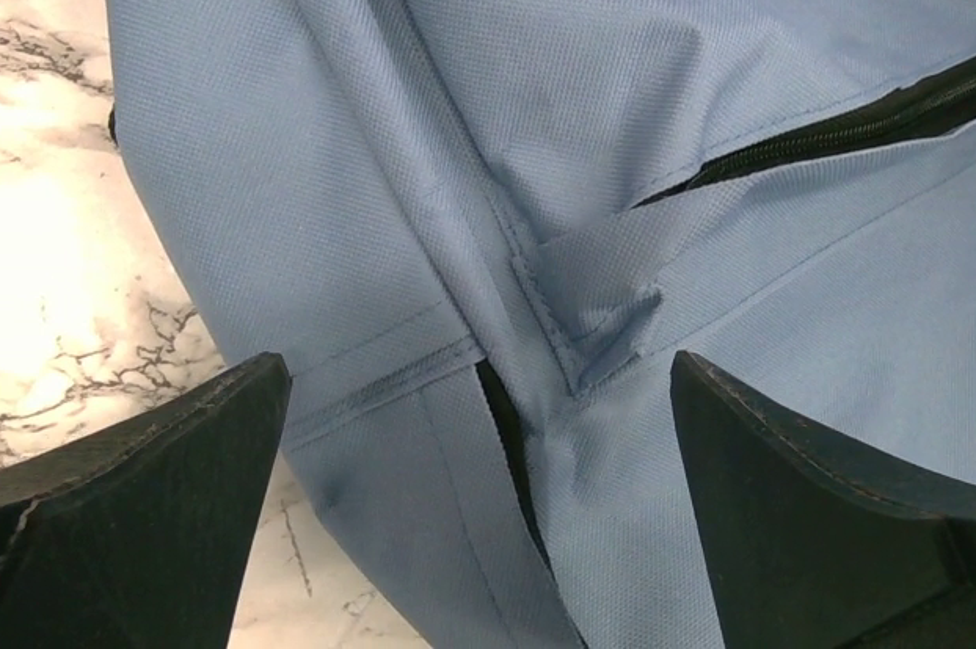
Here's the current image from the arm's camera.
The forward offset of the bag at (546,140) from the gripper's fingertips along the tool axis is 1.7 inches.
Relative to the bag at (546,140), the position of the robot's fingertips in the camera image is lower.
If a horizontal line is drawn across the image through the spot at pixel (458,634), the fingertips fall above it.
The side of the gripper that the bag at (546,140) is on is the right.
